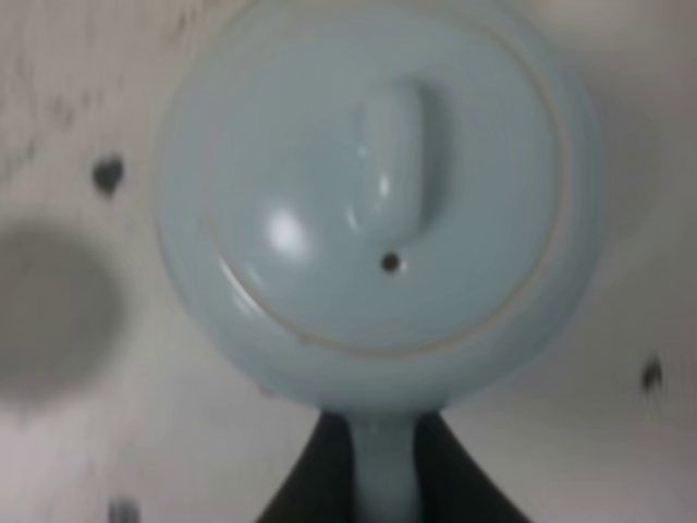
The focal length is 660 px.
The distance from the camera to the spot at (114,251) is 20.2 cm.
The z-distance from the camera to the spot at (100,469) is 20.1 cm.
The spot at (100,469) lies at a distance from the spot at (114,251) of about 6.5 cm.
